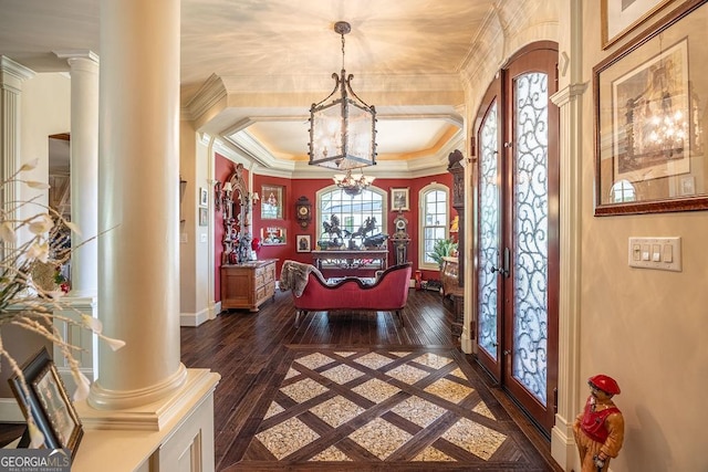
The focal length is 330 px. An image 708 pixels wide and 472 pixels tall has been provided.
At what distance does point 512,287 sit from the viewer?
2566 mm

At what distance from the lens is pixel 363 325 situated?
4531 mm

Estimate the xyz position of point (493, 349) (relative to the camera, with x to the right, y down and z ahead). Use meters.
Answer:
(1.25, 1.02, 2.92)

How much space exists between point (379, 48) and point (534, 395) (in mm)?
3086

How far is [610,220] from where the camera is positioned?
1550mm

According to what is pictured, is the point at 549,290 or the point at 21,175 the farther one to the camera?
the point at 21,175

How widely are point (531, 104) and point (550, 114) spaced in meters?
0.32

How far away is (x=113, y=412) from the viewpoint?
1024 millimetres

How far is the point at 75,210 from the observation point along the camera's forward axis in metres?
2.61

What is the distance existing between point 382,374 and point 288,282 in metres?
1.95

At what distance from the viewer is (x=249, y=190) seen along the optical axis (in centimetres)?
679

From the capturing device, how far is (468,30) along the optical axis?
8.98 ft

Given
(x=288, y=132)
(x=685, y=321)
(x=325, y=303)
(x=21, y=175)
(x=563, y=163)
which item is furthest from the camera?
(x=288, y=132)

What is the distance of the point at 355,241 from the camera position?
768cm

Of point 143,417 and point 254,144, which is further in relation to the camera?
point 254,144

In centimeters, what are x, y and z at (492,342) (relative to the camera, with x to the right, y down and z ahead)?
(125, 96, 295)

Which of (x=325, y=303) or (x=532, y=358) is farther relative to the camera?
(x=325, y=303)

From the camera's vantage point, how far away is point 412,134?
5914 millimetres

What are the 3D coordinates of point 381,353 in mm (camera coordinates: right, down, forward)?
(291, 1259, 3510)

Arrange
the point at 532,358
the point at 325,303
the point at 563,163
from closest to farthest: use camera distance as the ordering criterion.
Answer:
the point at 563,163 → the point at 532,358 → the point at 325,303

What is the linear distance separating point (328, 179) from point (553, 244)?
628 cm

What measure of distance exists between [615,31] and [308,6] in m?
1.95

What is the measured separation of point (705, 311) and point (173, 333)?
1.89 meters
